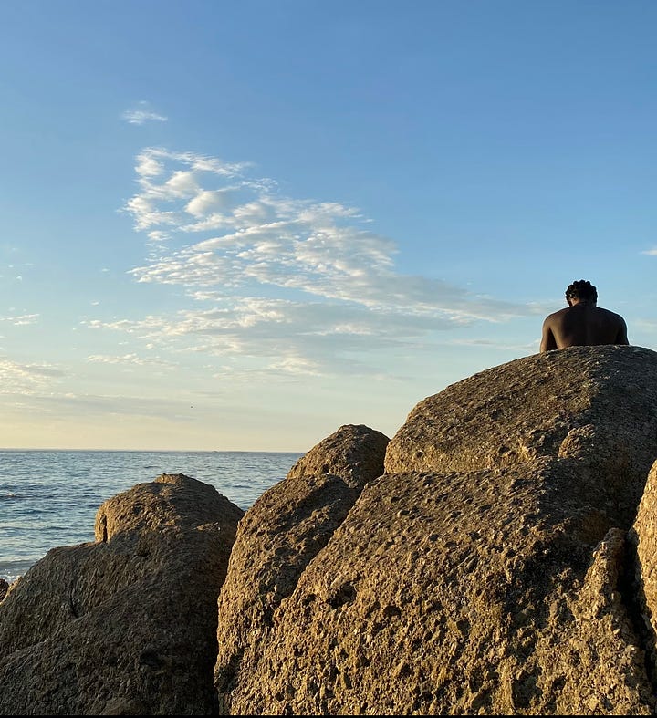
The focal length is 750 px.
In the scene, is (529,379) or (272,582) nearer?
(272,582)

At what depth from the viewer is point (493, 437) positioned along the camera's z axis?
4324 mm

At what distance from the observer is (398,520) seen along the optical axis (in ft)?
12.7

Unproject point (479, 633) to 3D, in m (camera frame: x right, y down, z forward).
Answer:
(0.63, 1.14, 3.10)

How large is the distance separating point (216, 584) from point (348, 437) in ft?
4.53

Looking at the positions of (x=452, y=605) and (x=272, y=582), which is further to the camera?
(x=272, y=582)

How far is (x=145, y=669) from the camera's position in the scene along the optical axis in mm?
4082

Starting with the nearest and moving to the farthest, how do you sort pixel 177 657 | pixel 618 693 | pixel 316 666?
pixel 618 693 → pixel 316 666 → pixel 177 657

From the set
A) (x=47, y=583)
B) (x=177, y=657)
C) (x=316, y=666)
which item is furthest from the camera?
(x=47, y=583)

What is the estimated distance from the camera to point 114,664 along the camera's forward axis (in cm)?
414

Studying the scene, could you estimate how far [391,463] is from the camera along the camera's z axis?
4656mm

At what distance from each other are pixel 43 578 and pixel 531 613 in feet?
12.4

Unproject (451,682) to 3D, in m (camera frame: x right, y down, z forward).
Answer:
(0.51, 1.34, 3.10)

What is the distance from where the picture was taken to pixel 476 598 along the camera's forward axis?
10.4 ft

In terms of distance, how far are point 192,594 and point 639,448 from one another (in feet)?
8.90

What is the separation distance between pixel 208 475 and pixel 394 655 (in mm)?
51522

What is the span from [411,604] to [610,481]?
4.07ft

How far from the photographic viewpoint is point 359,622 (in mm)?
3459

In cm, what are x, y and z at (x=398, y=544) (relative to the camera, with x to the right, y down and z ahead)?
(34, 91, 365)

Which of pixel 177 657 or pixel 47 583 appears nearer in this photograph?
pixel 177 657

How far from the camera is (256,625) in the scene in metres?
3.93

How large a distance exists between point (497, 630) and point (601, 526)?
78cm

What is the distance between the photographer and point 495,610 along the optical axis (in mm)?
3098
